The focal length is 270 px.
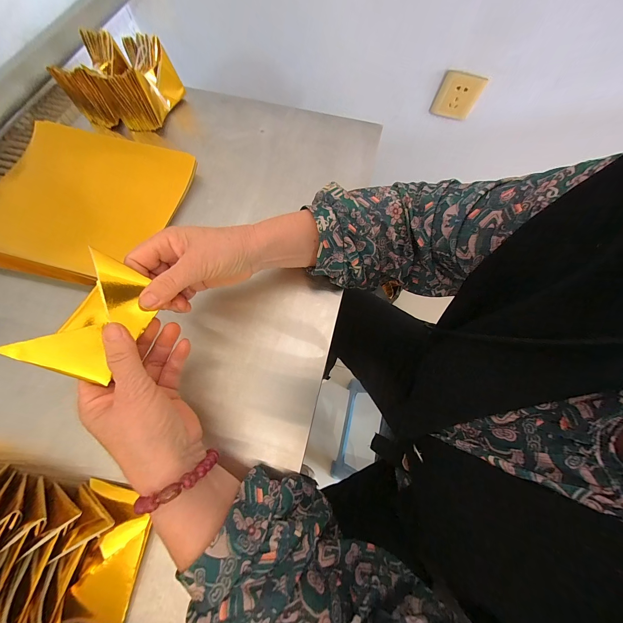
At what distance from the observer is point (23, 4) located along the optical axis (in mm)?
422

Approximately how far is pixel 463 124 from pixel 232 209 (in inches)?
24.61

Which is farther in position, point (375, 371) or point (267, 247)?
point (375, 371)

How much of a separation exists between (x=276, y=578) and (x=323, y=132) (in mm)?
540

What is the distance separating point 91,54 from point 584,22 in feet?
2.659

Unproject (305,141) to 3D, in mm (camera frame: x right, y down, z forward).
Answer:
(-9, -273, 426)

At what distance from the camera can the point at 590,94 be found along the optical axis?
21.72 inches

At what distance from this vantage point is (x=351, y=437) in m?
0.962

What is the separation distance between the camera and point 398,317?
53.5 cm

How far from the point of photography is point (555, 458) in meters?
0.184

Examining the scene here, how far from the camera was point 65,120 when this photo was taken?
1.494 ft

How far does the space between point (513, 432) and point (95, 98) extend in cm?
65.6

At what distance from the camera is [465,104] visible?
0.608 m

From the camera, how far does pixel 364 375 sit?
0.555m

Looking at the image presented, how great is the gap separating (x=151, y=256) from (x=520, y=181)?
34.9 cm

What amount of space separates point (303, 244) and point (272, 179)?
0.583ft

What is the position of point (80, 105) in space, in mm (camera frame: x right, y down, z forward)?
(-354, -315, 407)

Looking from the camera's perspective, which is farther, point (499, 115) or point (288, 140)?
point (499, 115)

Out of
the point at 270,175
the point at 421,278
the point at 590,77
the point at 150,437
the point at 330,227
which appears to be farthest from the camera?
the point at 590,77

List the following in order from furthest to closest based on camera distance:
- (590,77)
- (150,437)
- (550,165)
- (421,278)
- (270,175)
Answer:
(550,165), (590,77), (270,175), (421,278), (150,437)

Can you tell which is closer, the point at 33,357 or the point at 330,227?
the point at 33,357

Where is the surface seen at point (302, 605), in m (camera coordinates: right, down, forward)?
(-0.006, 0.211, 0.191)

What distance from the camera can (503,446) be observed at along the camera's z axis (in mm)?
225
